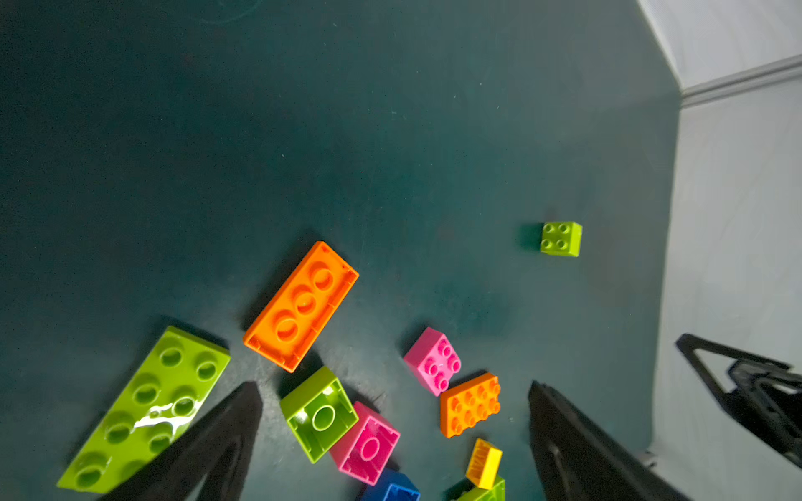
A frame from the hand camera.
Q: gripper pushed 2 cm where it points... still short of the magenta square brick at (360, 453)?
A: Yep.
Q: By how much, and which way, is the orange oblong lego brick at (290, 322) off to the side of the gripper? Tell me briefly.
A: Looks like 5.7 cm left.
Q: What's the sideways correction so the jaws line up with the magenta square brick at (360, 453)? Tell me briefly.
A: Close to 2.2 cm left.
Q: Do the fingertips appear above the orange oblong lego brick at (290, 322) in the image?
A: Nope.
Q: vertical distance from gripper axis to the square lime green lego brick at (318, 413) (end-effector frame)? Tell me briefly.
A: Jog 6.5 cm down.
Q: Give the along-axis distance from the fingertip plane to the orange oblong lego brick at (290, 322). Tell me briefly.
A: About 5.4 cm.
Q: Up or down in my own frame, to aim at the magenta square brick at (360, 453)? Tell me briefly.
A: Should be down.
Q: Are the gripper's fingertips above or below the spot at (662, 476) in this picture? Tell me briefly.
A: In the picture, the gripper's fingertips are above the spot at (662, 476).
